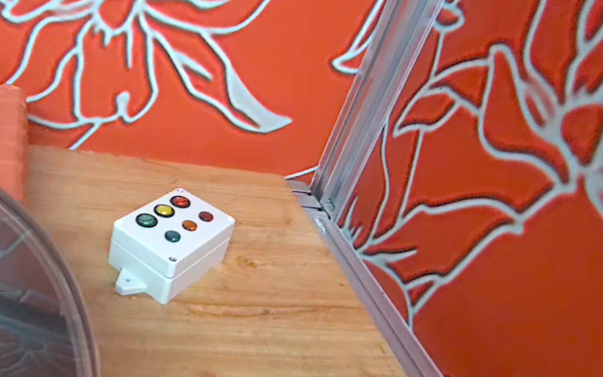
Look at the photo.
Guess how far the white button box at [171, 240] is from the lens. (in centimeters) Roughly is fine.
31
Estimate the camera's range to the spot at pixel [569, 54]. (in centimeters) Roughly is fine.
40
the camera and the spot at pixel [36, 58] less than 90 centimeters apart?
yes
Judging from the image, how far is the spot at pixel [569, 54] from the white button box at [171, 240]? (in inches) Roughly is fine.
11
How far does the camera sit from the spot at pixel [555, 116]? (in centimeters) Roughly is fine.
40
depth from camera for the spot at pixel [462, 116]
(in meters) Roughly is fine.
0.46
